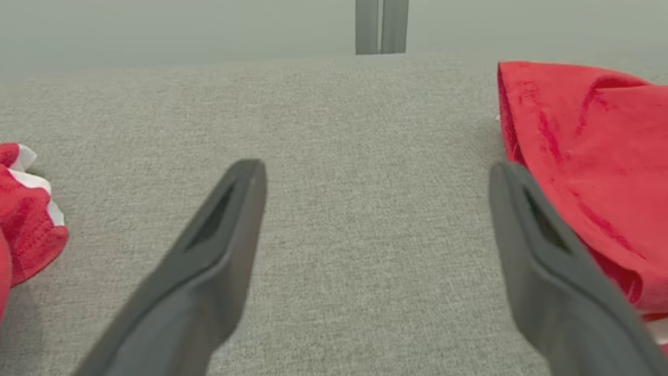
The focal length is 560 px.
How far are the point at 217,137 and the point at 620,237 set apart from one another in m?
0.246

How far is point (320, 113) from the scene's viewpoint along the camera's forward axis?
15.41 inches

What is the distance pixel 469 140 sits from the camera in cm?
35.8

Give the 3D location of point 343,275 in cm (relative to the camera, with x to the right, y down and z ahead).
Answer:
(0.5, 4.1, 26.7)

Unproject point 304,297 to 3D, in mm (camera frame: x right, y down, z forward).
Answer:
(-13, 50, 258)

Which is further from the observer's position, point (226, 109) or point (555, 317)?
point (226, 109)

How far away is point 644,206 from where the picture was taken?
0.260 metres

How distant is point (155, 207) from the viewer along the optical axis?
1.012 feet

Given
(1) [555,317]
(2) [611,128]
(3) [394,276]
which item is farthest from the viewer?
(2) [611,128]

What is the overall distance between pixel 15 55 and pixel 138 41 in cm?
17.1

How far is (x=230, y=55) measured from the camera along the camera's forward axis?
2.633 ft

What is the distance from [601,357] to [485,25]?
816 mm

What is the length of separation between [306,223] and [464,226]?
83 millimetres

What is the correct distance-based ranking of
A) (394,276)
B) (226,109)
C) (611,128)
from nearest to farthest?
(394,276), (611,128), (226,109)

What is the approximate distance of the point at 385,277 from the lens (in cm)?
26.5

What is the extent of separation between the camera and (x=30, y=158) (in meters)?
0.327

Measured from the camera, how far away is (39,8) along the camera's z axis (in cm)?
73.6

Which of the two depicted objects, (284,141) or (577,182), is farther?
(284,141)

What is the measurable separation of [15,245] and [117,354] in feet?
0.796

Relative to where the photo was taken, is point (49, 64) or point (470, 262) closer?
point (470, 262)

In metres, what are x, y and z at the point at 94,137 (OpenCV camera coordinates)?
(-0.160, -0.035, 0.373)

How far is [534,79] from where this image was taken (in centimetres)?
32.0

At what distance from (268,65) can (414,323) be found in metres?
0.309
